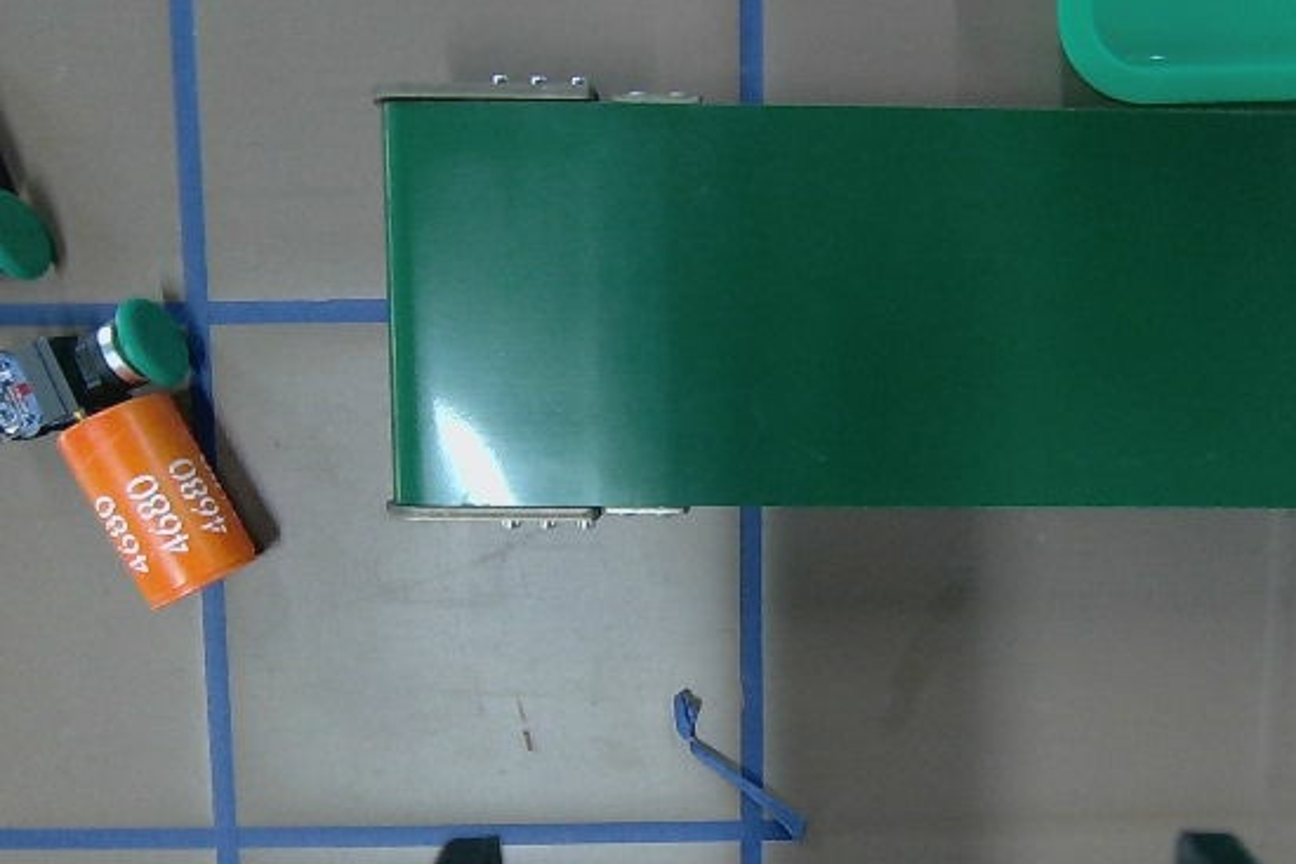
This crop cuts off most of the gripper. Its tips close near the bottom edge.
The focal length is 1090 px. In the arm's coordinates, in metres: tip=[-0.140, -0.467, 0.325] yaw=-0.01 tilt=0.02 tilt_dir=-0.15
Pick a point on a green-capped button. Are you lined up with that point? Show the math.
Green-capped button: at (24, 236)
Going straight down, the gripper lands at: (771, 503)
Offset right in the image ≈ -0.306 m
Offset up in the image ≈ 0.118 m
Image right, in the arm's axes = (cos(yaw), sin(yaw)) = (cos(-0.01), sin(-0.01)) = (1.000, -0.010)
Image up, in the arm's axes = (-sin(yaw), cos(yaw)) = (0.010, 1.000)
Move = offset right × image right + offset up × image up = -0.306 × (1.000, -0.010) + 0.118 × (0.010, 1.000) = (-0.305, 0.121) m
Goal = tip + move = (-0.140, -0.467) + (-0.305, 0.121) = (-0.445, -0.346) m
Distance to move = √((-0.305)² + 0.121²) = 0.328 m
Lined up (within 0.02 m)? 0.328 ≥ 0.02, so no
